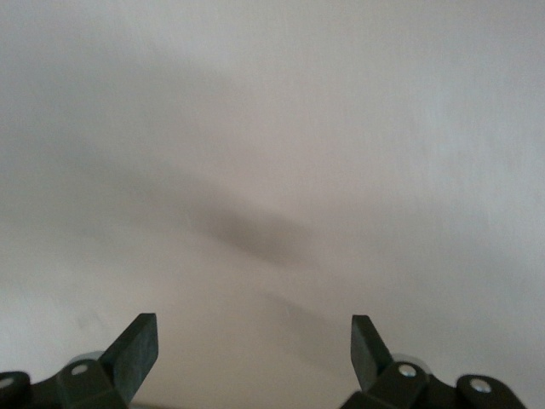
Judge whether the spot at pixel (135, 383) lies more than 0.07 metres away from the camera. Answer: yep
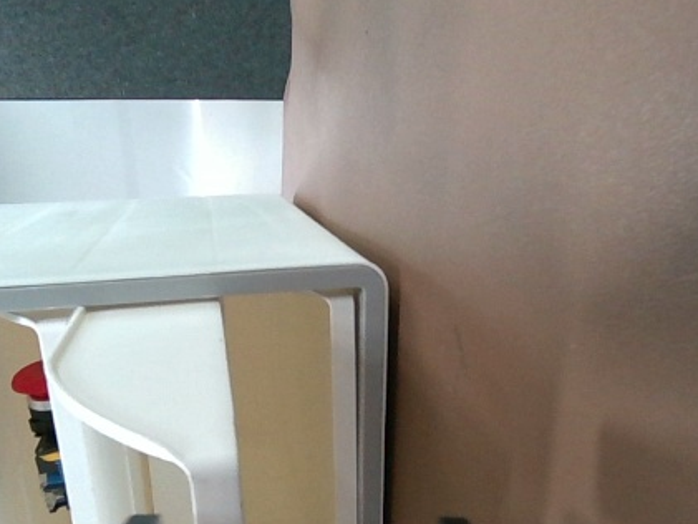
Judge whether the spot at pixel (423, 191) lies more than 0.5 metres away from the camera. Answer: nope
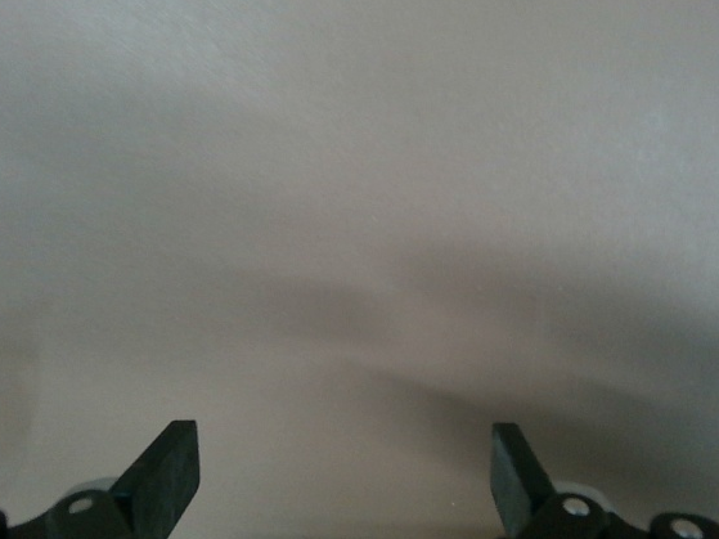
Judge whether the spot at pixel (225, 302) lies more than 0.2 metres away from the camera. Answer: yep
